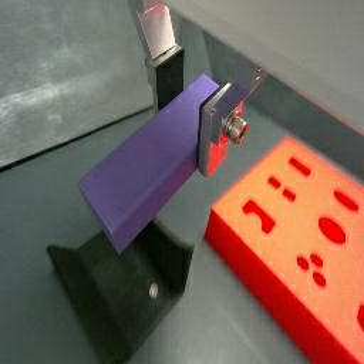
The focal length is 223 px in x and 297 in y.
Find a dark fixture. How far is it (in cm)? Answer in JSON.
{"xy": [122, 279], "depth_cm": 26.5}
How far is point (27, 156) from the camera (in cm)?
36.0
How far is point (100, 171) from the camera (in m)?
0.12
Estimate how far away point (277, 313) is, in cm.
26.0
